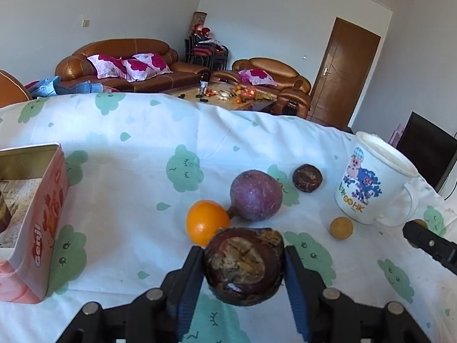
Comparing the dark brown wrinkled fruit at (244,274) and the purple round fruit at (256,193), the more distant object is the purple round fruit.
Side to side, the width of the purple round fruit at (256,193) is about 4.8 centimeters.
The real width of the dark brown wrinkled fruit at (244,274) is roughly 3.8 centimeters.
The white mug at (377,174) lies at a distance from the dark brown wrinkled fruit at (244,274) of about 21.0 centimeters.
The camera depth at the white mug is 22.5 centimeters.
